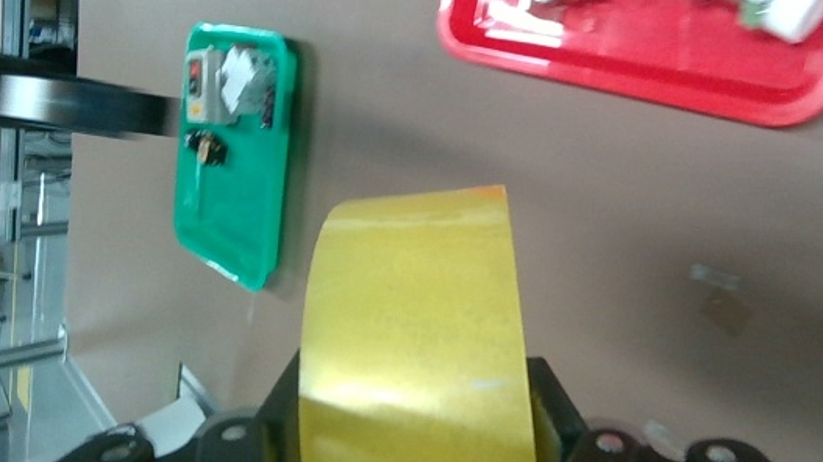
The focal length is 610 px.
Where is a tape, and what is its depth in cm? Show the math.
Location: (414, 406)
Edge pixels: (300, 379), (523, 359)
Size in the image = √((523 − 300)² + (379 − 359)²) = 224 px
Actual size ≈ 5.1 cm
Distance = focal length × actual size ÷ size in the image = 610 × 5.1 ÷ 224 = 13.9 cm
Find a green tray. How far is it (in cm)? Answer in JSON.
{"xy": [231, 203], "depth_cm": 86.3}
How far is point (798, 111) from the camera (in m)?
0.363
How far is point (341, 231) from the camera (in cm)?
16.3
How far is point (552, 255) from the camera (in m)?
0.514
